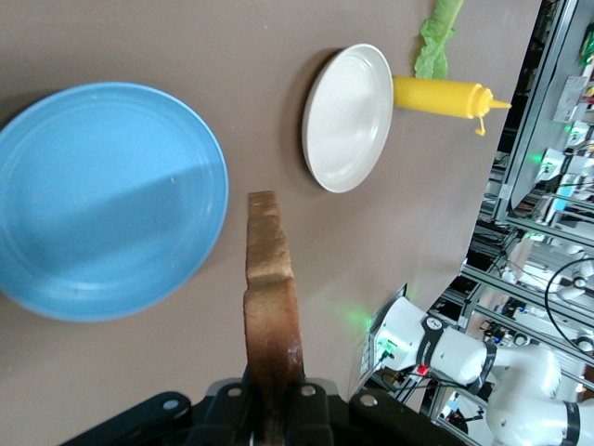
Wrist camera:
As far as I can tell, point (110, 396) is 37.6 cm from the camera.
Between point (234, 132) and point (118, 62), the lens is nearest to point (118, 62).
With point (299, 242) set to zero depth, point (459, 167) sits at 49.6 cm.
The image puts point (361, 207) at a depth of 66.3 cm.
Point (336, 368) has a depth from the camera of 84.6 cm.
